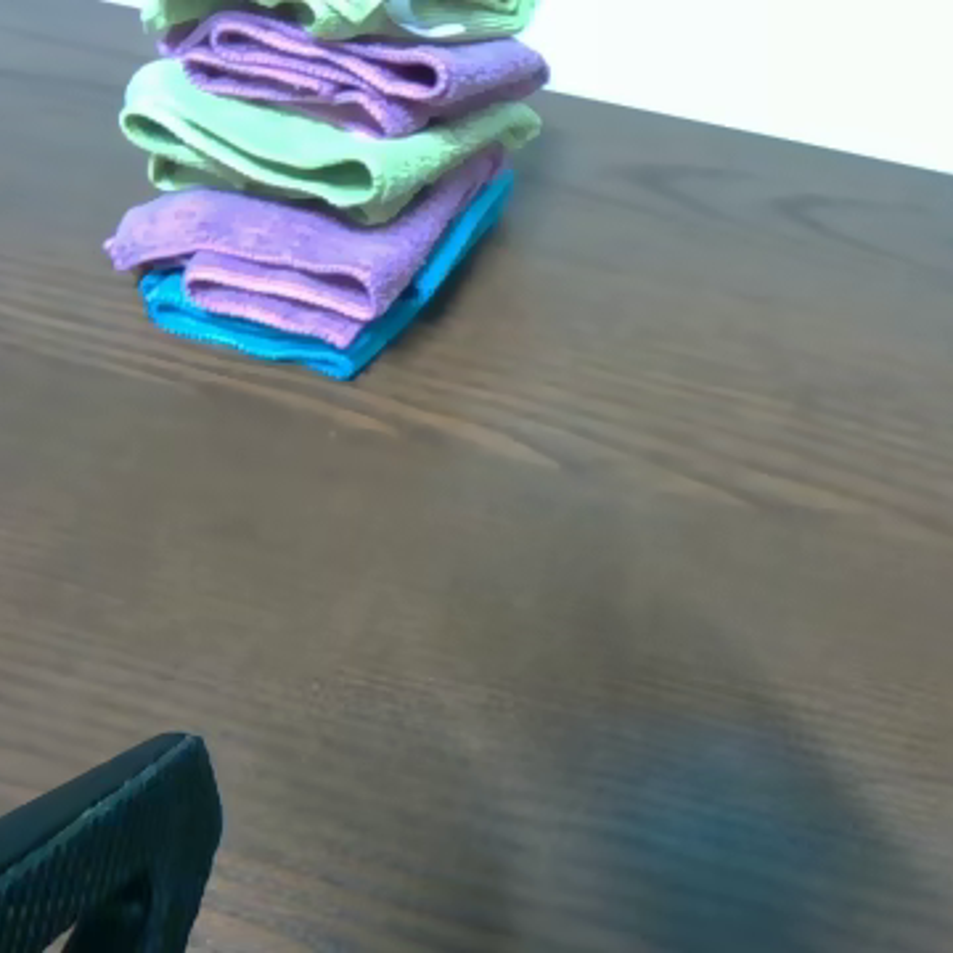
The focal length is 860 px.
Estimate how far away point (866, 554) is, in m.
0.315
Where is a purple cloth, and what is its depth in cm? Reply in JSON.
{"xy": [366, 83], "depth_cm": 31.3}
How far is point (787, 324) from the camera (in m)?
0.414
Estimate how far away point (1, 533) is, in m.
0.269
